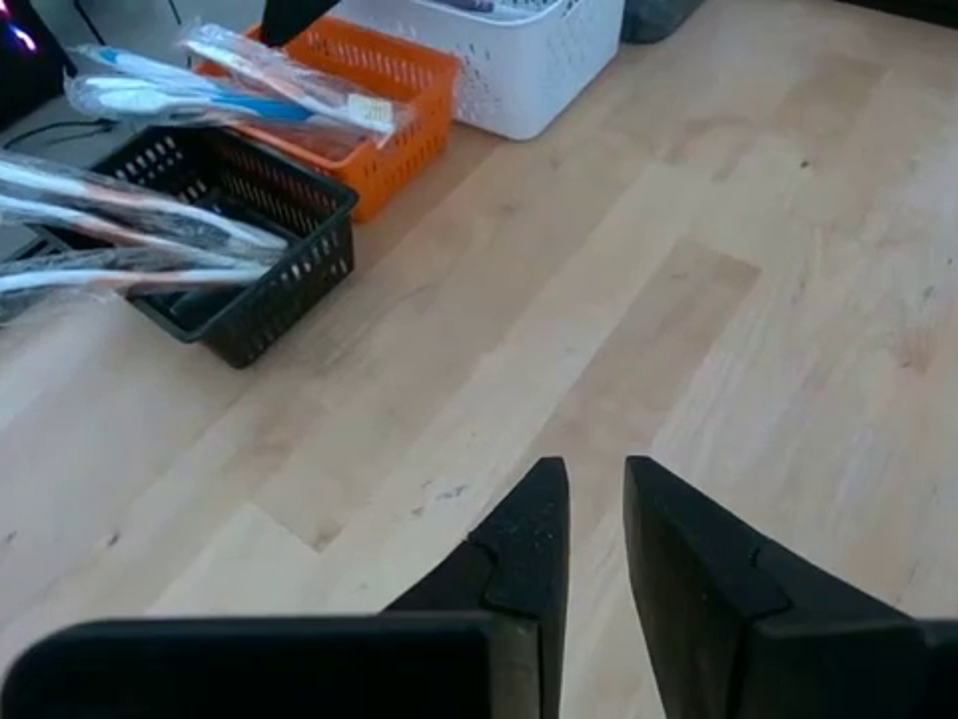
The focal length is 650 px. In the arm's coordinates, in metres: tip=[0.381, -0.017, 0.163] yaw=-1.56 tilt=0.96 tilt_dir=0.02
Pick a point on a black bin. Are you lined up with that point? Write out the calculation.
Black bin: pixel (198, 162)
Where the gripper would land if lowered straight down: (565, 668)
Offset right in the image ~ -0.220 m
Offset up in the image ~ 0.287 m
Image right, in the arm's axes = (cos(yaw), sin(yaw)) = (cos(-1.56), sin(-1.56)) = (0.011, -1.000)
Image up, in the arm's axes = (-sin(yaw), cos(yaw)) = (1.000, 0.011)
Move = offset right * image right + offset up * image up = -0.220 * (0.011, -1.000) + 0.287 * (1.000, 0.011) = (0.285, 0.223) m
Target = tip + move = (0.381, -0.017) + (0.285, 0.223) = (0.666, 0.206) m
Distance to move = sqrt(0.285**2 + 0.223**2) = 0.362 m
Lined up (within 0.02 m)? 0.362 >= 0.02, so no
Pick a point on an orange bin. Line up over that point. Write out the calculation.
Orange bin: pixel (398, 68)
Where the gripper would land if lowered straight down: (565, 668)
Offset right in the image ~ -0.096 m
Offset up in the image ~ 0.345 m
Image right, in the arm's axes = (cos(yaw), sin(yaw)) = (cos(-1.56), sin(-1.56)) = (0.011, -1.000)
Image up, in the arm's axes = (-sin(yaw), cos(yaw)) = (1.000, 0.011)
Move = offset right * image right + offset up * image up = -0.096 * (0.011, -1.000) + 0.345 * (1.000, 0.011) = (0.344, 0.100) m
Target = tip + move = (0.381, -0.017) + (0.344, 0.100) = (0.725, 0.083) m
Distance to move = sqrt(0.344**2 + 0.100**2) = 0.358 m
Lined up already (within 0.02 m)? 0.358 >= 0.02, so no
